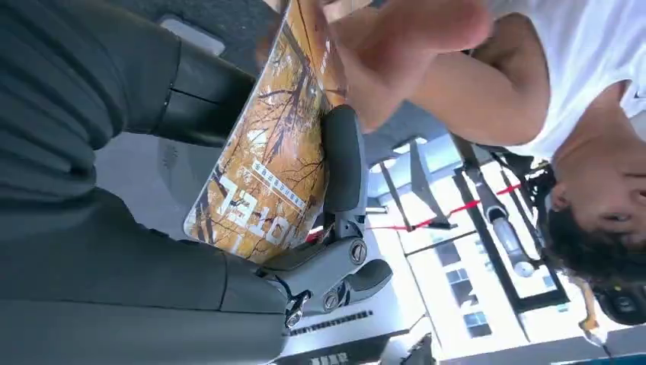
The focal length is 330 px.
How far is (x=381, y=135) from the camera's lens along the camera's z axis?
10.946ft

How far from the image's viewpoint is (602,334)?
4.673ft

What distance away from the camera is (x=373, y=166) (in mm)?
4166
